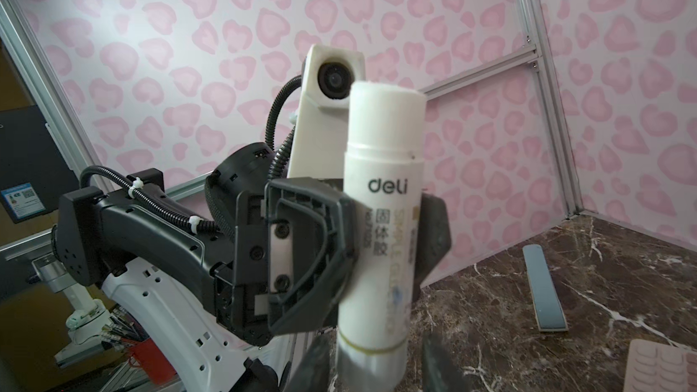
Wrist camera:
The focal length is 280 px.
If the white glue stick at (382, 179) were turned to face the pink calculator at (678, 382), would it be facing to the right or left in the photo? Right.
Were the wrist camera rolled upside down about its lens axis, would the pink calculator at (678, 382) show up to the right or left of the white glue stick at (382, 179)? Left.
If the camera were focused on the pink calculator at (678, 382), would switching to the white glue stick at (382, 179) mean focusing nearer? Yes.
